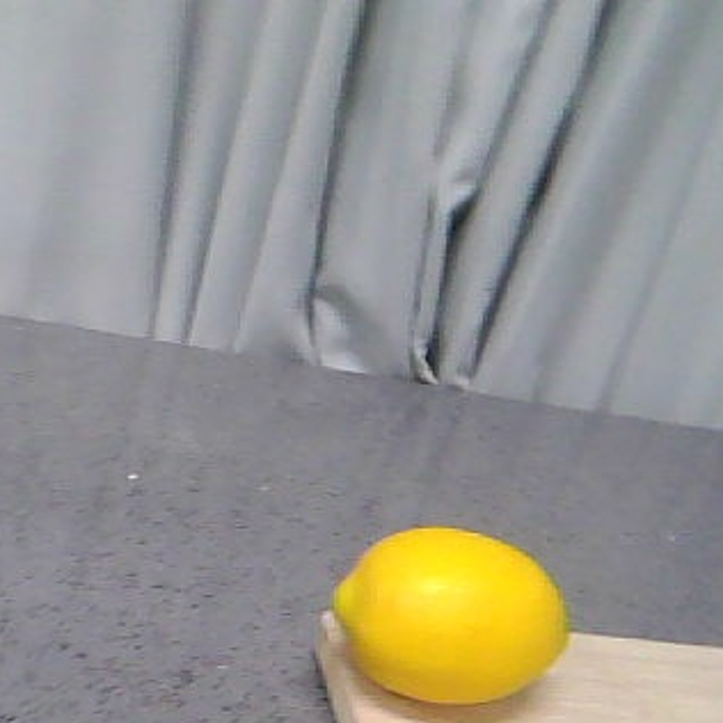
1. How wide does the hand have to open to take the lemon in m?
0.084 meters
